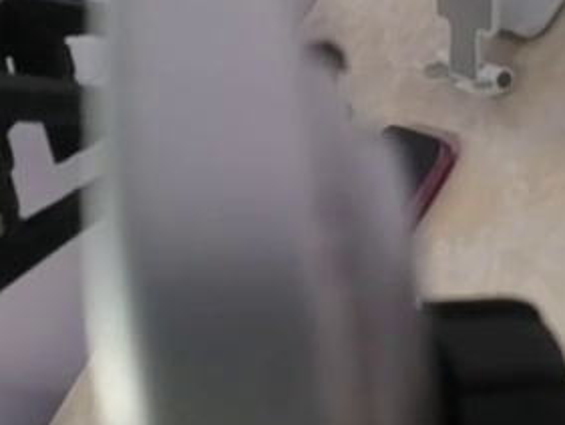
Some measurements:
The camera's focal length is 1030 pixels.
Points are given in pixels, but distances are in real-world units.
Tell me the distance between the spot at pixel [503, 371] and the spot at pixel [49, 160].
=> 0.719m
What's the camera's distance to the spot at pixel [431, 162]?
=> 0.510m
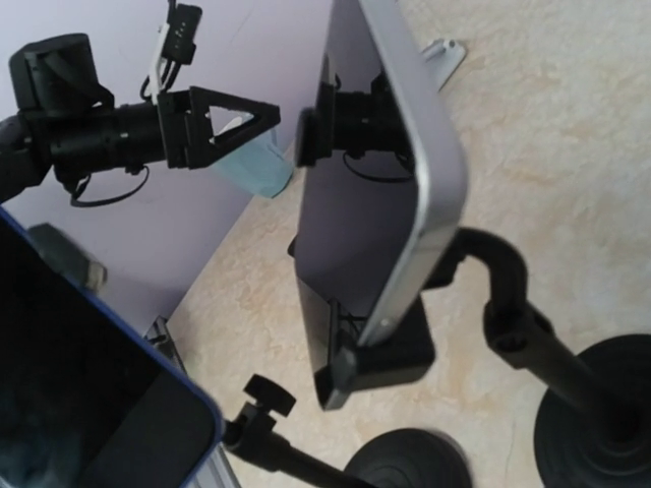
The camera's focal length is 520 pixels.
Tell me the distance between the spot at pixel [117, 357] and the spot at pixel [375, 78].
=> 0.119m
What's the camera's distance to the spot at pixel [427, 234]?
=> 0.083m
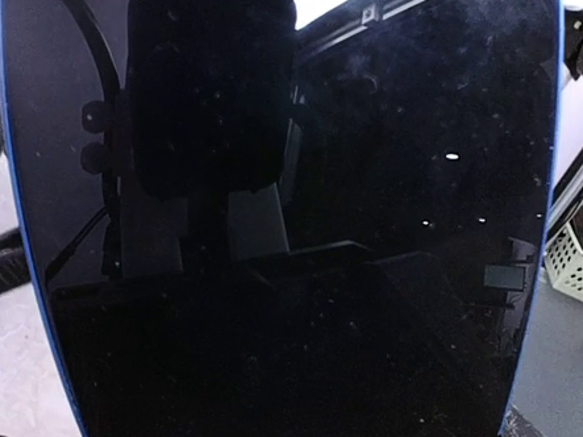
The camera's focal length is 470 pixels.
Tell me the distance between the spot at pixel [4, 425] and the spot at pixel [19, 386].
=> 0.040m
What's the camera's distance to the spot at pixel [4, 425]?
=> 0.309m
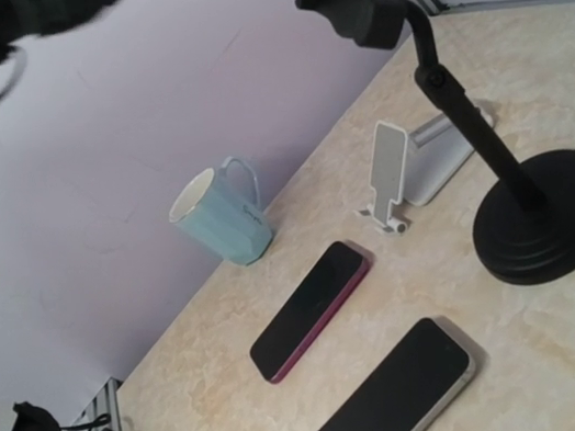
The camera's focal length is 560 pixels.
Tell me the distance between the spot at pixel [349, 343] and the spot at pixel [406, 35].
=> 0.536m
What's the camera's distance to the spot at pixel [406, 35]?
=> 0.818m
